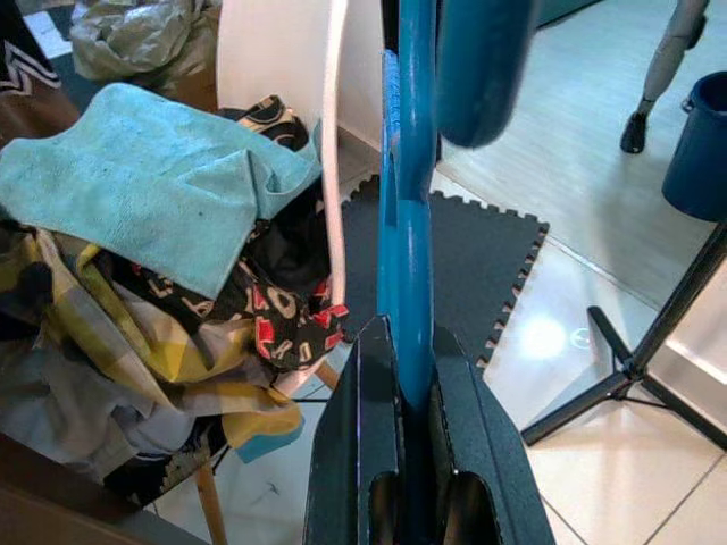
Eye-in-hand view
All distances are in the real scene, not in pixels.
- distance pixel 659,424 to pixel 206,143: 90.8 cm.
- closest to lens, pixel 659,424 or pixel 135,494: Pixel 135,494.
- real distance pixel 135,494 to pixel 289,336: 21.6 cm.
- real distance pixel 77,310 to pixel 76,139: 20.8 cm.
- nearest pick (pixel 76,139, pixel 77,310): Pixel 77,310.
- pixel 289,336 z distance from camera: 44.3 cm.
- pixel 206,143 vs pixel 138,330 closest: Pixel 138,330.
